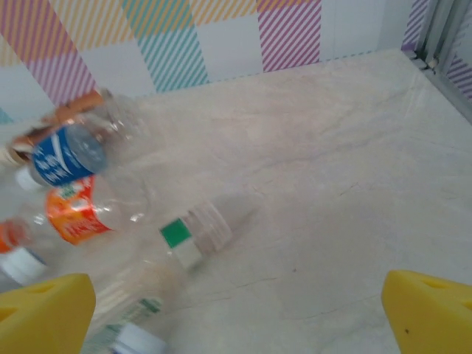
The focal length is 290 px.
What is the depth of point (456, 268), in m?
0.22
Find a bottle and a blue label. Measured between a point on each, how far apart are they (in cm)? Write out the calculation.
Bottle: at (136, 287), depth ≈ 25.2 cm
Blue label: at (56, 162), depth ≈ 30.6 cm
Gap in the image plane ≈ 15.2 cm
Depth gap = 30.6 - 25.2 = 5.4 cm
Straight-line distance = √(gap in the image plane² + depth gap²) = √(15.2² + 5.4²) = 16.1 cm
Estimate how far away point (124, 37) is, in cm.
40.6
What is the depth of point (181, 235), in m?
0.22
